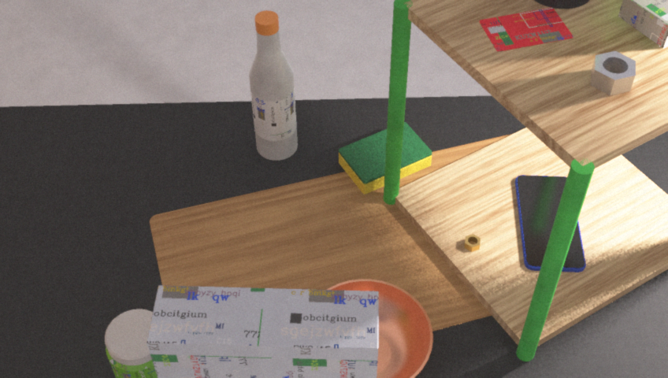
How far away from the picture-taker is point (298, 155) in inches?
48.95

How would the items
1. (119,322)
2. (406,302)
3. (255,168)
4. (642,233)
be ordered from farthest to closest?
1. (255,168)
2. (642,233)
3. (406,302)
4. (119,322)

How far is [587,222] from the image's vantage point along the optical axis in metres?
1.14

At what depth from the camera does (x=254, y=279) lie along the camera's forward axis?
1099mm

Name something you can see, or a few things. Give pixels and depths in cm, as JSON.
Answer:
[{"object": "phone", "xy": [540, 220], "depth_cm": 113.0}, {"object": "sponge", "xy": [371, 158], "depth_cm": 119.9}]

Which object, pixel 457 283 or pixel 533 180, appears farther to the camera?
pixel 533 180

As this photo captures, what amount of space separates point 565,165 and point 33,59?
180.9 cm

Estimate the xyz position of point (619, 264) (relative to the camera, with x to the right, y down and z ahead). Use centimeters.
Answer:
(36.3, 9.6, 109.2)

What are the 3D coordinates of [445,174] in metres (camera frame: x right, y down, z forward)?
(0.155, -0.020, 1.197)

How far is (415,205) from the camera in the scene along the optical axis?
1.16 meters

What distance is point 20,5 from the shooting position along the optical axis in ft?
8.80

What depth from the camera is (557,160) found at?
3.979ft

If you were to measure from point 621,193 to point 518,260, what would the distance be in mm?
192

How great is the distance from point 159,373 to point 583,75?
50.0cm

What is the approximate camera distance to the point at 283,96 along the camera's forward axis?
1.15 metres

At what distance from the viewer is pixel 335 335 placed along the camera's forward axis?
28.54 inches

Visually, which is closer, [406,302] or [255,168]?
[406,302]

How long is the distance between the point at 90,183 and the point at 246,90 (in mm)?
1234
